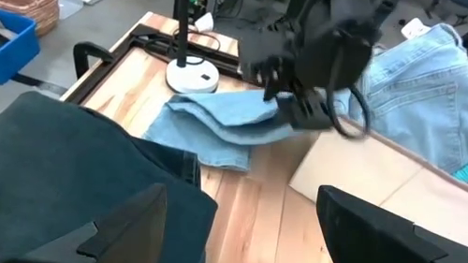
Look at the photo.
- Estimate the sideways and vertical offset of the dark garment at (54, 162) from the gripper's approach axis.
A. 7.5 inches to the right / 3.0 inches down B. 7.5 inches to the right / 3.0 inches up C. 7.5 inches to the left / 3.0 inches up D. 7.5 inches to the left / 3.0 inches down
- D
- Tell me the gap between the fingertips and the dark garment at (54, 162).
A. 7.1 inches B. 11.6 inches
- B
